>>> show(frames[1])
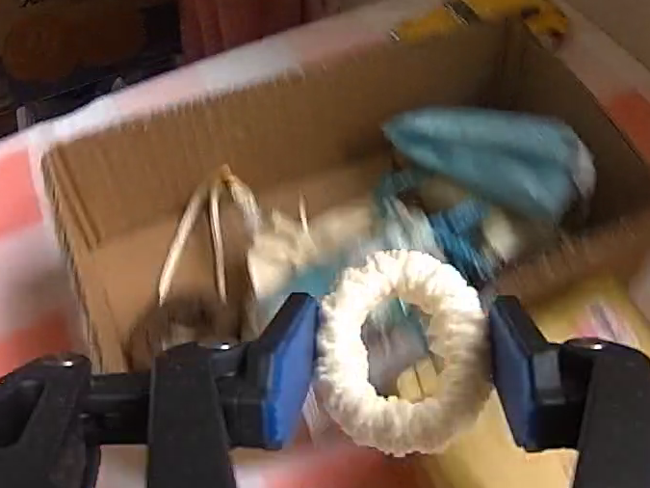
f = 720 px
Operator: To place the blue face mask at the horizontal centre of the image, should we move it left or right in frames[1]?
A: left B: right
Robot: A: left
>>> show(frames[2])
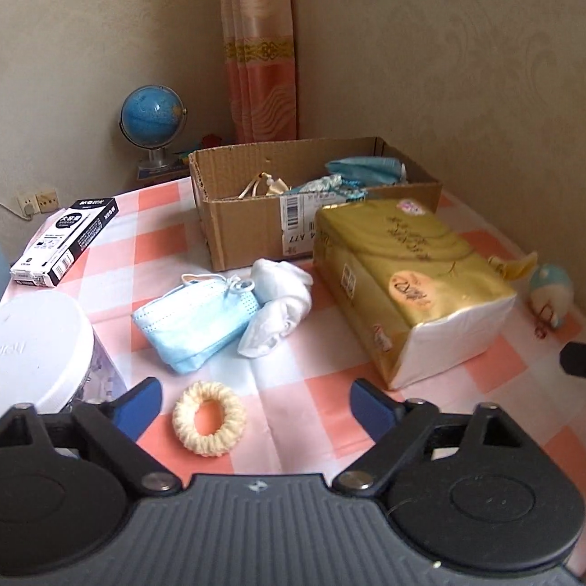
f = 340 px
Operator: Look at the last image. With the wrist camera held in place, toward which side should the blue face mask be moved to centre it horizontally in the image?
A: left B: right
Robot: B: right
